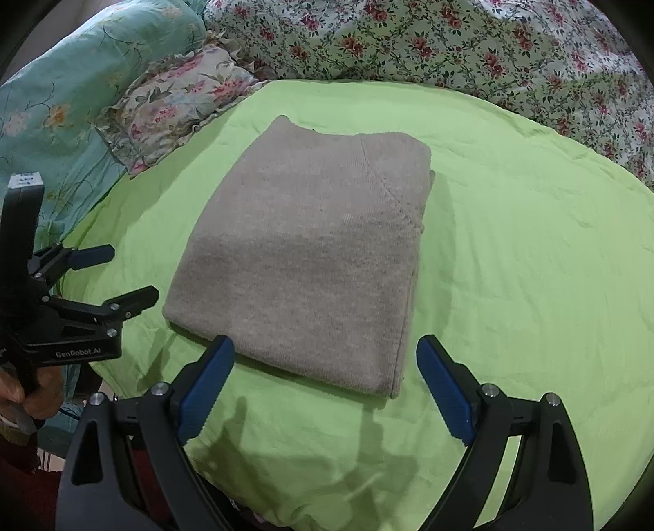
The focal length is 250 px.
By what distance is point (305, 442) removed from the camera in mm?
163

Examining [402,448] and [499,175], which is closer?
[402,448]

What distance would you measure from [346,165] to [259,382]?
22.1 centimetres

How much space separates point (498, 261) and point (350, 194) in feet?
0.549

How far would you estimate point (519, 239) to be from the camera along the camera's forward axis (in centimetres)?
22.0

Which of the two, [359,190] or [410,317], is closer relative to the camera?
[410,317]

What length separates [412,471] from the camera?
0.436 feet

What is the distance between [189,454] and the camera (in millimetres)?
163

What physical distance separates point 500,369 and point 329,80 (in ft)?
1.992

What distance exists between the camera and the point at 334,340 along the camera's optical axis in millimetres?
176

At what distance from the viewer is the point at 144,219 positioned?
1.160 ft

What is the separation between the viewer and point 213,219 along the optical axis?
0.732 ft

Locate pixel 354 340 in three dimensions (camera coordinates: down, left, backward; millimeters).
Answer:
(52, -22, -174)

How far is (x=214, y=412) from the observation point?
0.181 metres

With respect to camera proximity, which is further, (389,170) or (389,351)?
(389,170)

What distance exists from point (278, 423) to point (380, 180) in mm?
229

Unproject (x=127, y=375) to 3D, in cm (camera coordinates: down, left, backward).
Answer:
(12.8, 23.4, -21.2)
